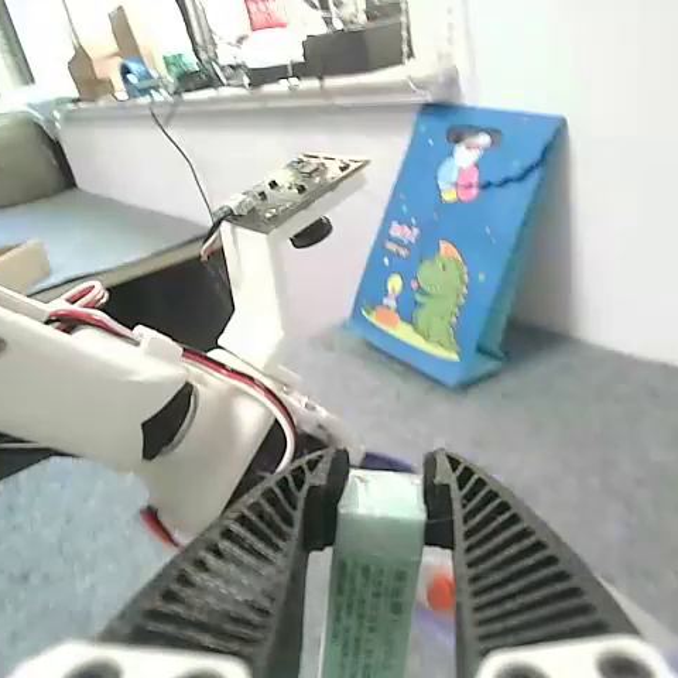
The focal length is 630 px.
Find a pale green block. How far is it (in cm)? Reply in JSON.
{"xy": [373, 564], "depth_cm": 11.3}
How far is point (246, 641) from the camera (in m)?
0.077
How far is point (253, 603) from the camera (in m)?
0.083
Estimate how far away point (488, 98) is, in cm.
64.2
